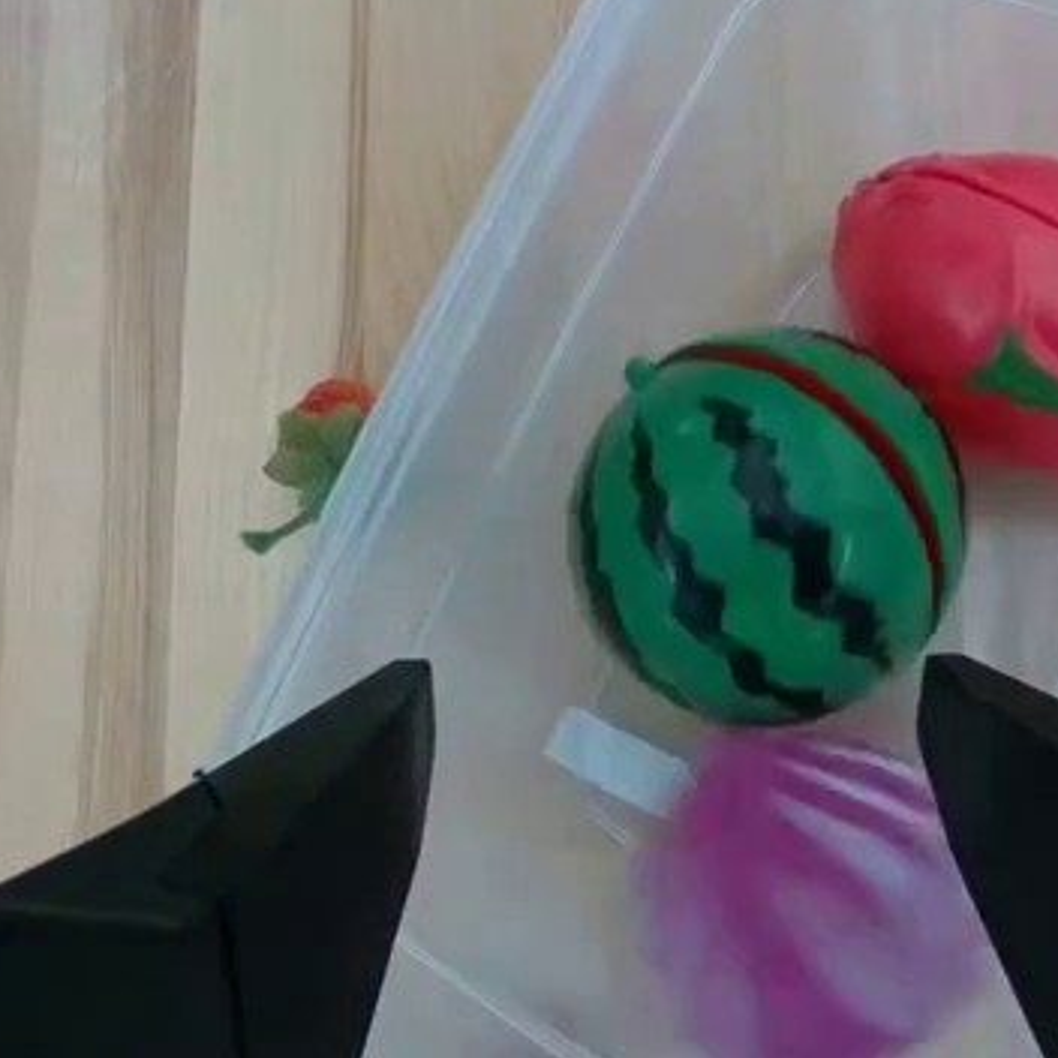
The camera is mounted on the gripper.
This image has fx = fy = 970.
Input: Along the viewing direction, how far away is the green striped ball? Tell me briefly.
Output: Roughly 13.2 cm from the viewpoint.
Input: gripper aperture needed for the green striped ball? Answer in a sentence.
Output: It's about 5.9 cm across.
